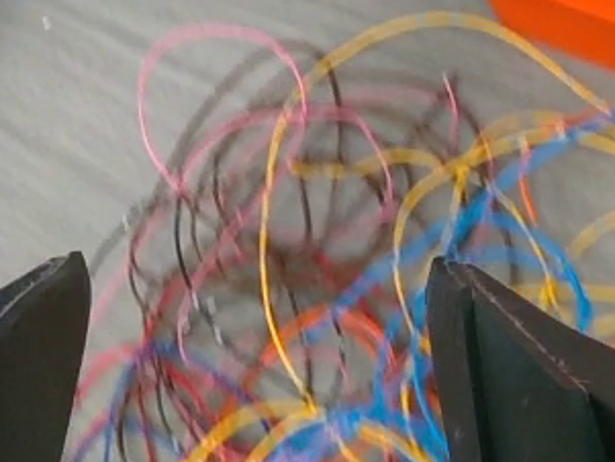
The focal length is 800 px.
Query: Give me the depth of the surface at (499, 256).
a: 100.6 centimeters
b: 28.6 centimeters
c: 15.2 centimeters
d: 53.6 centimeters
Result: b: 28.6 centimeters
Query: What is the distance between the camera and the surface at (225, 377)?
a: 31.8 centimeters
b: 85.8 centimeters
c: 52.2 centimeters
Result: a: 31.8 centimeters
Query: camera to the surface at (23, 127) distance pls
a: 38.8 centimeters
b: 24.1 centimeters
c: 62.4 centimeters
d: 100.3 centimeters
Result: a: 38.8 centimeters
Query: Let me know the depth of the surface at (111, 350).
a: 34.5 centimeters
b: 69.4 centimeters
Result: a: 34.5 centimeters
